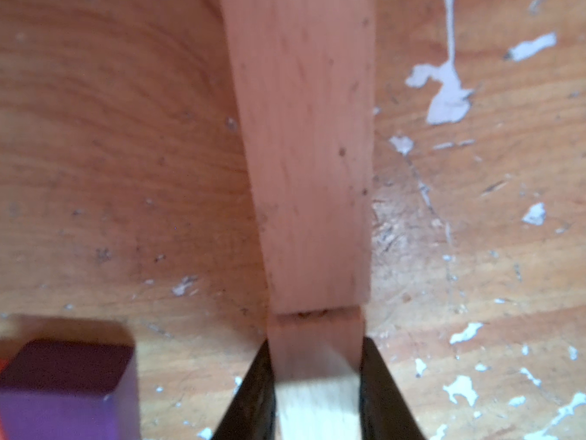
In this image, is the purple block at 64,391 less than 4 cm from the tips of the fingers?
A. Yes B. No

B

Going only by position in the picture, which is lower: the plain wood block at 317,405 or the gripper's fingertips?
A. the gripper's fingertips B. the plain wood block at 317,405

B

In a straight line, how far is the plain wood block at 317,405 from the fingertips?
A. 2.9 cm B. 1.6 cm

B

